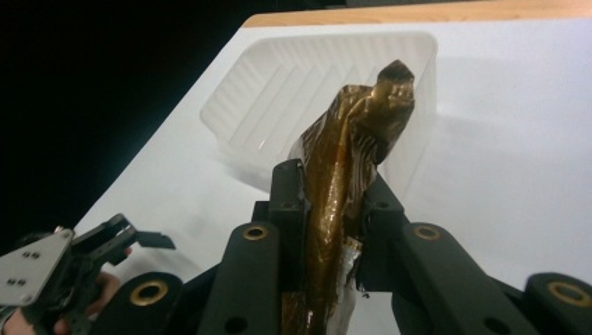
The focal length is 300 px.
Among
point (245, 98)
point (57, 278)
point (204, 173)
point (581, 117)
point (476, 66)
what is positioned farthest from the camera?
point (204, 173)

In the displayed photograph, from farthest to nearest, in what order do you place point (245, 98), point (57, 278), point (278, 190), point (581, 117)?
point (245, 98) → point (57, 278) → point (581, 117) → point (278, 190)

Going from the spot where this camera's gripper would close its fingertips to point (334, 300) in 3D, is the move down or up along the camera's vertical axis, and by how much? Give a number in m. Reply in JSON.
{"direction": "down", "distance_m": 0.028}

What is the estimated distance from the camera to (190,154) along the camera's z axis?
0.476 meters

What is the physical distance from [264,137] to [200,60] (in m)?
0.504

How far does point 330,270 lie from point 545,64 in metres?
0.333

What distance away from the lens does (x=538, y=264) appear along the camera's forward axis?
0.212 meters

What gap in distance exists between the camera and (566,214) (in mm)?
220

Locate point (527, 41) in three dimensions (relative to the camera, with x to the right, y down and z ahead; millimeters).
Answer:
(236, -128, 307)

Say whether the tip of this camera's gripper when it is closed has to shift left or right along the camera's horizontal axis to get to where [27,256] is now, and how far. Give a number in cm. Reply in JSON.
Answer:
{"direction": "left", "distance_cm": 23.5}

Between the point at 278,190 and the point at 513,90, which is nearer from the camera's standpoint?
the point at 278,190

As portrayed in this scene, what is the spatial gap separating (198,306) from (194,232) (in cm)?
34.3

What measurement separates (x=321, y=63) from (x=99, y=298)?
0.337 m

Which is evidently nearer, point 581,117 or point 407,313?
point 407,313

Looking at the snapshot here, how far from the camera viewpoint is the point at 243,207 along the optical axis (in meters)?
0.370

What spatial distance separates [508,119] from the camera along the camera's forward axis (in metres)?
0.274

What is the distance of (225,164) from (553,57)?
1.255 feet

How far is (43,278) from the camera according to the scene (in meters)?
0.254

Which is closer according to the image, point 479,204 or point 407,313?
point 407,313

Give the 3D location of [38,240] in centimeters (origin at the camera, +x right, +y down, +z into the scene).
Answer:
(-22.6, 6.5, 26.4)

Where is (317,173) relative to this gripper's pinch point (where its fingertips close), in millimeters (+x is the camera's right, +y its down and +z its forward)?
(-3, -5, -27)

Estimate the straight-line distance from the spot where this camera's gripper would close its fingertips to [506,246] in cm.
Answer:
19.5

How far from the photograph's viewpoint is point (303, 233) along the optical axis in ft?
0.258

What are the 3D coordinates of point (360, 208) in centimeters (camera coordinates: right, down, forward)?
(1.8, 1.1, 8.3)

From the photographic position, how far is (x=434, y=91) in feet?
0.909

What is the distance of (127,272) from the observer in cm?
40.1

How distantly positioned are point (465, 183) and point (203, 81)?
490 millimetres
